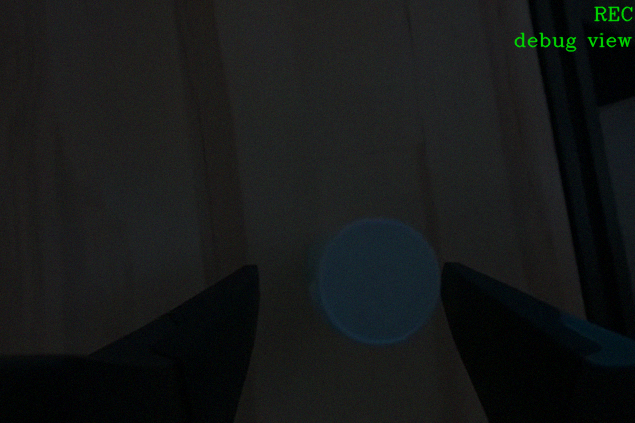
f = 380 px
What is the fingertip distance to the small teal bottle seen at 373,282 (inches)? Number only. 1.4
